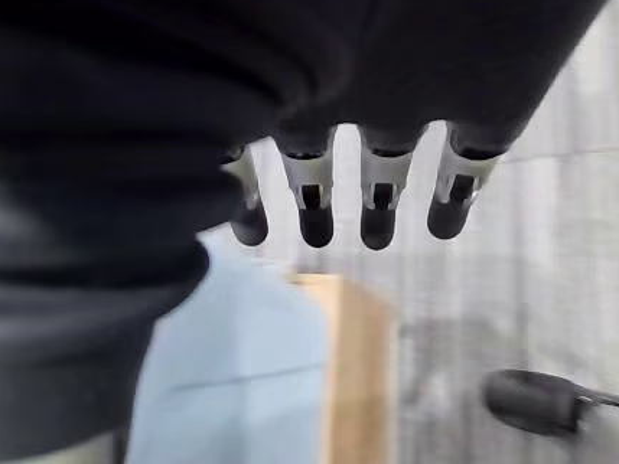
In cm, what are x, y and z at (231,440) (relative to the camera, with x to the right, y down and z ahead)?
(-5.0, 13.4, 28.2)

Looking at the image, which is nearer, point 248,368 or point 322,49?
point 322,49

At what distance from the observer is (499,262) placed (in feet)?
1.968

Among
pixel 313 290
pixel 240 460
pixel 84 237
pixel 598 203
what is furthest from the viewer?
pixel 598 203

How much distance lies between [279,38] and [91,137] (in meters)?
0.027

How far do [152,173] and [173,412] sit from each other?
0.686 feet

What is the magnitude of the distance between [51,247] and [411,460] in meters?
0.634

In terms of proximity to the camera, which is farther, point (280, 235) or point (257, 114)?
point (280, 235)

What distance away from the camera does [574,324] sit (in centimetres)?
54.6

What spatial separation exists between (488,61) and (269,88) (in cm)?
4.1

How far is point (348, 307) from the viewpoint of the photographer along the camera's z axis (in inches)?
18.87

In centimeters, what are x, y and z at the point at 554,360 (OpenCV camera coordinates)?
(30.5, 16.0, 54.6)

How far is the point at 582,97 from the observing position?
605 millimetres

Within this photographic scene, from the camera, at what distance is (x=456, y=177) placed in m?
0.158

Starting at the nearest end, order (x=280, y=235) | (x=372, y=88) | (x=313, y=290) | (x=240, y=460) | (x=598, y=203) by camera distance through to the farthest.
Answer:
1. (x=372, y=88)
2. (x=240, y=460)
3. (x=313, y=290)
4. (x=598, y=203)
5. (x=280, y=235)

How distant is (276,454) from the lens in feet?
1.086

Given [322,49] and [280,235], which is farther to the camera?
[280,235]

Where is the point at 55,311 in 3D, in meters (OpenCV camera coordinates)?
(-0.036, 0.011, 0.065)

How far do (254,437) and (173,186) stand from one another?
0.920 feet

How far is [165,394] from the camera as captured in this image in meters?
0.233

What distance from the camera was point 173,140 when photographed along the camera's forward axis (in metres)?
0.065

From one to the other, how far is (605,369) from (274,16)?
61.3cm

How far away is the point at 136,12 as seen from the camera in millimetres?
53
